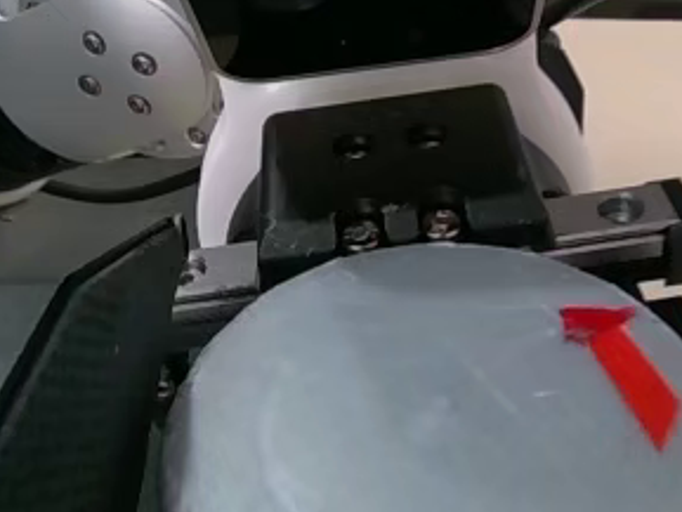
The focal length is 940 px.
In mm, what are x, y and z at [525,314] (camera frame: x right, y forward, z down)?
(16, 82, 5)

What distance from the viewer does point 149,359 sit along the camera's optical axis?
0.286ft

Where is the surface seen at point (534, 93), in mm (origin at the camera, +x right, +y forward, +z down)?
(26, 126, -23)

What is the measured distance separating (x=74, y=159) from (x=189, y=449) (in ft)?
0.574

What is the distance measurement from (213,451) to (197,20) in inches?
2.01

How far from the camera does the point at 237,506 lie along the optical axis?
0.072m

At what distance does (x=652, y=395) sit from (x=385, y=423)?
0.022 metres

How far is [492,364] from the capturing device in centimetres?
7.7

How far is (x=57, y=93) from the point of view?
222mm

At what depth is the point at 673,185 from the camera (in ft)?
0.390

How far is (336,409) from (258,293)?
0.135ft

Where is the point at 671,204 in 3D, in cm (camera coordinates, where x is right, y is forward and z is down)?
(4.2, 11.6, -0.7)

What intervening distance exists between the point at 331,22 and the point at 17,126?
149 mm

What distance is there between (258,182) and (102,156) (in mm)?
122

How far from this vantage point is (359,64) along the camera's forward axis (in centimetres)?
11.7

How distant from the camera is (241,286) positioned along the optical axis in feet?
0.382

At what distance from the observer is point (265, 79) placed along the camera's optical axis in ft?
0.385

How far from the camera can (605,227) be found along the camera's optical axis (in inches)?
4.50
